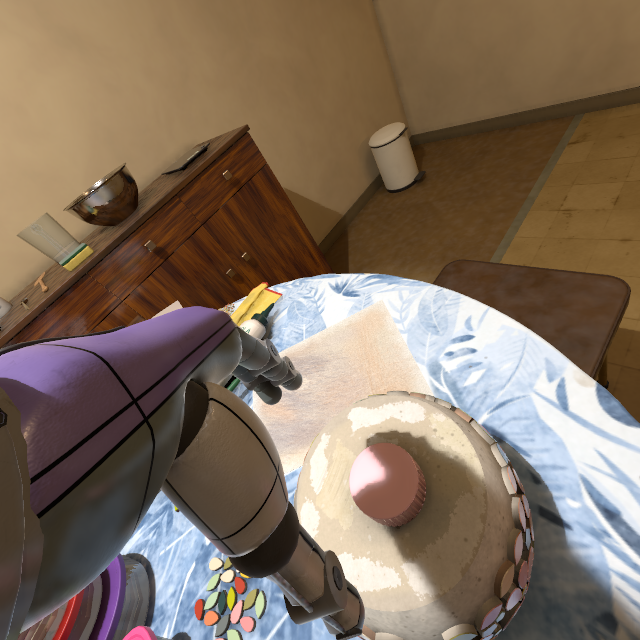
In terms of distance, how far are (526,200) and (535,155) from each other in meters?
0.42

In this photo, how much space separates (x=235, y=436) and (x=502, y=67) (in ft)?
8.73

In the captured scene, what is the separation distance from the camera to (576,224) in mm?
1416

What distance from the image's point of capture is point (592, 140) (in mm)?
1705

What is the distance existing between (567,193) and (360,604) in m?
1.98

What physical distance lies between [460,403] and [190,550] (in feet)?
1.33

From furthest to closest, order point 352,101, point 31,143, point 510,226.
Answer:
1. point 352,101
2. point 510,226
3. point 31,143

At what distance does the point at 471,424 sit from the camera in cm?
28.3

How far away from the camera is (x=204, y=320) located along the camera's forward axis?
0.368 ft

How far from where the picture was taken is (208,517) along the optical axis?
8.3cm

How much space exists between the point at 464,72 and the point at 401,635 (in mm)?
2728

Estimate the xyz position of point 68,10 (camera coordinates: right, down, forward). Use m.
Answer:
(-0.905, -1.114, 1.174)

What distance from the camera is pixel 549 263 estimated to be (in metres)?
1.36

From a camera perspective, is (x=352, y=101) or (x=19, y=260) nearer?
(x=19, y=260)

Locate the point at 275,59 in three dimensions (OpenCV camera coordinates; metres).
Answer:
(-0.236, -1.382, 1.732)

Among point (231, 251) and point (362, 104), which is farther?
point (362, 104)

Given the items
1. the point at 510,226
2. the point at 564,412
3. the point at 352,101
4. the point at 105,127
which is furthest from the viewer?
the point at 352,101

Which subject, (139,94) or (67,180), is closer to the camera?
(67,180)

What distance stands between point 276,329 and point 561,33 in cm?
227.0

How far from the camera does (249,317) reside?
738mm

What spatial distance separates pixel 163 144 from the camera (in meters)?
1.47

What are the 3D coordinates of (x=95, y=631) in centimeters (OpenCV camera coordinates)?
(-25.6, 35.5, 37.1)

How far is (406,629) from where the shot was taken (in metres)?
0.21
